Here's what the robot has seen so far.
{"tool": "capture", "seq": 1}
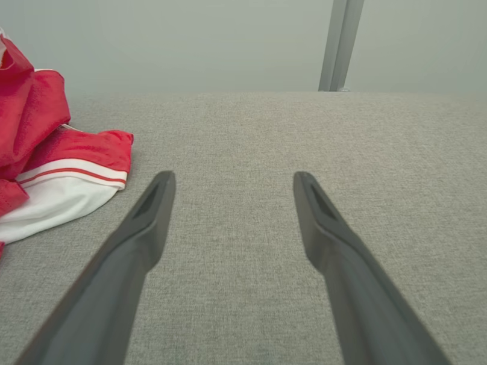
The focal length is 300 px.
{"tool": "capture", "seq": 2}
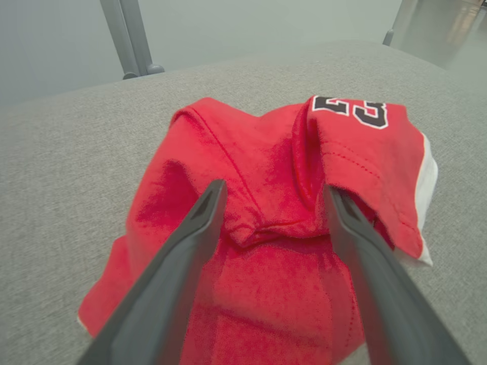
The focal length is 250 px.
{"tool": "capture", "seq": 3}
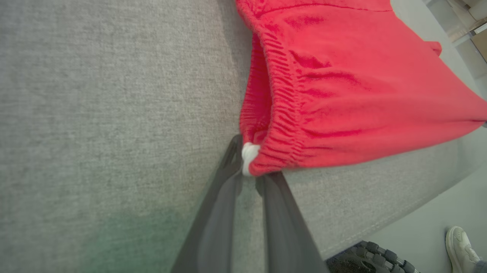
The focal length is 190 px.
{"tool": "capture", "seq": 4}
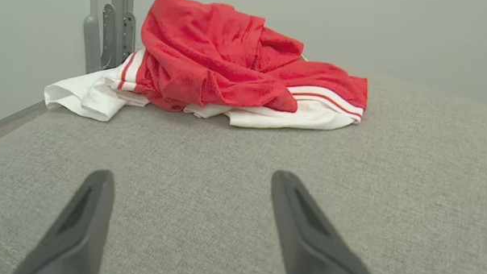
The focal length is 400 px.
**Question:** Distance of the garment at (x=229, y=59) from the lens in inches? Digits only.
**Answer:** 15

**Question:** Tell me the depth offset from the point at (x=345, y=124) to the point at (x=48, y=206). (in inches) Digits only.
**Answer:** -5

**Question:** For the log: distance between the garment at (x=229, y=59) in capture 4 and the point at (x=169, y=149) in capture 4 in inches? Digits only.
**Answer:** 5

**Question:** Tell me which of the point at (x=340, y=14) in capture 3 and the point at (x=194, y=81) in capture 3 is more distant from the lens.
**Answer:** point at (x=340, y=14) in capture 3

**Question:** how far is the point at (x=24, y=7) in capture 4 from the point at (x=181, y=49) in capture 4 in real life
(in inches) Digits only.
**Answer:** 22

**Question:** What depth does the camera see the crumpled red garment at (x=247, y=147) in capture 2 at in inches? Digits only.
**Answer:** 5

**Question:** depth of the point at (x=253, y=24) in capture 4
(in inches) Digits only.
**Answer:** 18

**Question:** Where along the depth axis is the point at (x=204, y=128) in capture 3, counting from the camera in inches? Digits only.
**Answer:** 4

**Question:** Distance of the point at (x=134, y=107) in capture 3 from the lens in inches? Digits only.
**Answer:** 3

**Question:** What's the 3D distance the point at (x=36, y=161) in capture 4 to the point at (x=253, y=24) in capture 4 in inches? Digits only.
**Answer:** 11

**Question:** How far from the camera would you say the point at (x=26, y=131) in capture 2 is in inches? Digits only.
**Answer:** 9

